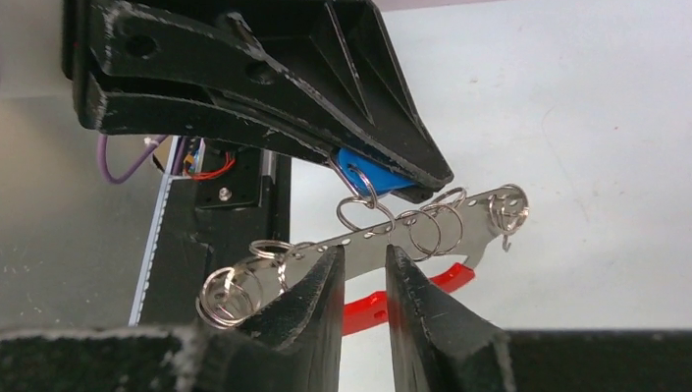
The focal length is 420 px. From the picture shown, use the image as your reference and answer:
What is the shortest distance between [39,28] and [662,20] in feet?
2.38

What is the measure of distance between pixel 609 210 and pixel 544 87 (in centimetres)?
18.5

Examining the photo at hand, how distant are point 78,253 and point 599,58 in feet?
2.21

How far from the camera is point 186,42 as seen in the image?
0.12 m

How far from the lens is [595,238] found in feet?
1.34

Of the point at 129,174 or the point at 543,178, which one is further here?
the point at 129,174

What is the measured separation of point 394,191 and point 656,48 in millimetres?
589

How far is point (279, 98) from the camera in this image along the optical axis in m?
0.14

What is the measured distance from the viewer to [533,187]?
448 millimetres

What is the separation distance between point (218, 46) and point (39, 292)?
44.3cm

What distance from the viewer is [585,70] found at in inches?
21.10

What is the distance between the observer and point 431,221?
17.6 centimetres

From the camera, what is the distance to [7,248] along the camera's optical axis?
1.561ft

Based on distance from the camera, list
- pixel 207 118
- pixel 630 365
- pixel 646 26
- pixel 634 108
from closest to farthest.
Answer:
1. pixel 630 365
2. pixel 207 118
3. pixel 634 108
4. pixel 646 26

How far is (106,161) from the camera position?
533mm

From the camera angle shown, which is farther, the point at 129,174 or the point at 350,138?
the point at 129,174

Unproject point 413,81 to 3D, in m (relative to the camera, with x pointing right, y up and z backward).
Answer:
(0.090, 0.152, -0.558)

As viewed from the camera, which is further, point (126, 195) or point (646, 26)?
point (646, 26)

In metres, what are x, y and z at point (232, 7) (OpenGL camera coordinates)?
(-0.035, 0.057, -0.131)

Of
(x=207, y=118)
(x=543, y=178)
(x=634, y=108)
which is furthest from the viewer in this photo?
(x=634, y=108)

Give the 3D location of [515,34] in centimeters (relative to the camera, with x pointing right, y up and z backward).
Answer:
(24.1, 22.8, -58.8)

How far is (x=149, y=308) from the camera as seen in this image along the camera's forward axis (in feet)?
1.36

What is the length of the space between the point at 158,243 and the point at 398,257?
39.3 cm
